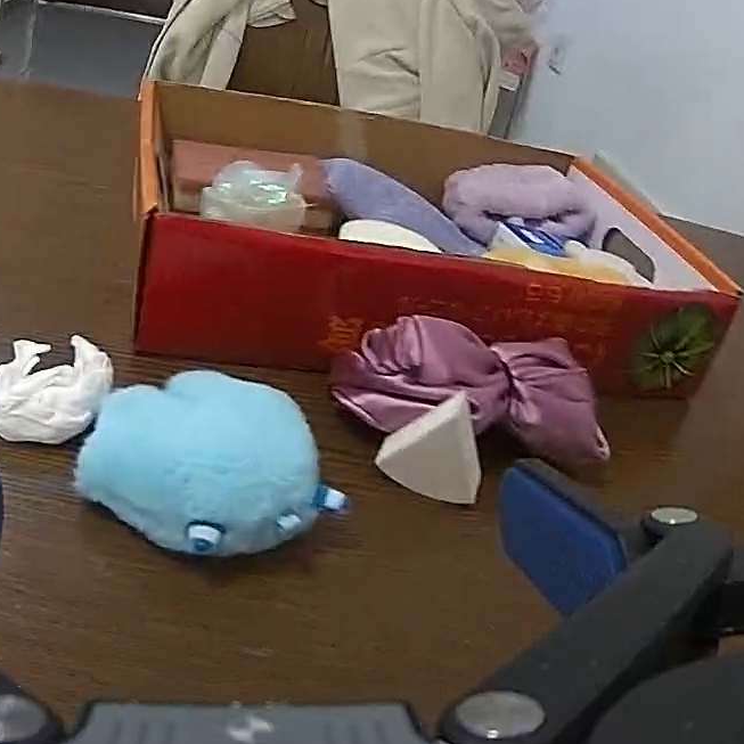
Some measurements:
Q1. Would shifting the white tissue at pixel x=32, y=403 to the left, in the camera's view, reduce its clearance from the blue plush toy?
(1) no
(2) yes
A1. (1) no

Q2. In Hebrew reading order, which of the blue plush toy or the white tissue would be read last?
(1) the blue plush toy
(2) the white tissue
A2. (2) the white tissue

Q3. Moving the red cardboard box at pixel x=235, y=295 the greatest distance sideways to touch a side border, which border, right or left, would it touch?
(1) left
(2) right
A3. (2) right

